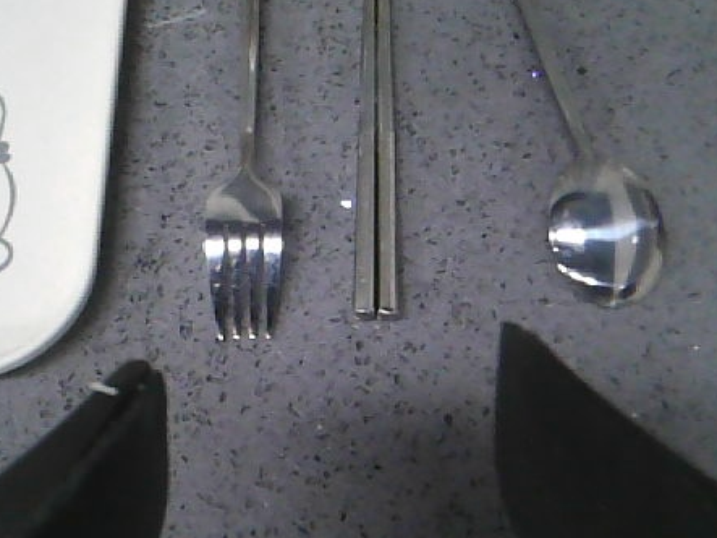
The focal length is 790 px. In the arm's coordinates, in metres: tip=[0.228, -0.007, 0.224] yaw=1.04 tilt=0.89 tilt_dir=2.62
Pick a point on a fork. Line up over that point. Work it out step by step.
Fork: at (245, 206)
Where the gripper would land: (348, 530)
Error right in the picture: about -0.030 m
Error up in the picture: about 0.095 m
Picture right, in the arm's axes = (cos(yaw), sin(yaw)) = (cos(1.04), sin(1.04)) = (0.506, 0.862)
Picture up, in the arm's axes = (-sin(yaw), cos(yaw)) = (-0.862, 0.506)
Move = error right * picture right + error up * picture up = -0.030 * (0.506, 0.862) + 0.095 * (-0.862, 0.506) = (-0.097, 0.022) m
New position = tip + move = (0.228, -0.007) + (-0.097, 0.022) = (0.131, 0.015) m
Length of the move = sqrt((-0.097)^2 + 0.022^2) = 0.099 m
Lined up before the move (within 0.02 m)? 0.099 >= 0.02, so no
